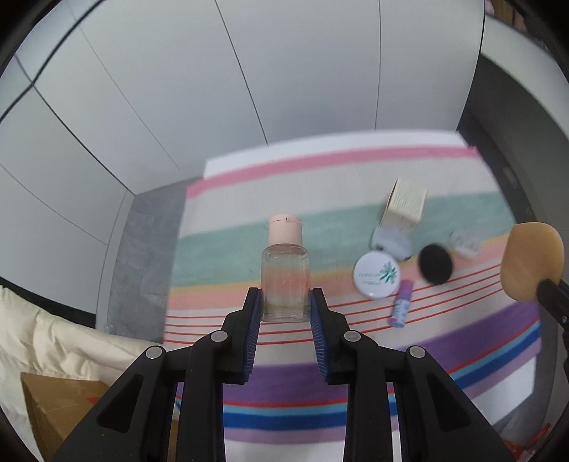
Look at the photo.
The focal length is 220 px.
### From this vantage point, how far off is point [120, 214]?
98.4 cm

### What's the camera depth reading for point [228, 399]?
21.3 cm

### How far away from the viewer does point [224, 236] sit?
30.7 cm

### Could you estimate how far point [338, 170] is from the camera?
31.9 cm

### What depth would a depth sensor at the camera report for point [370, 76]?
55.0 cm

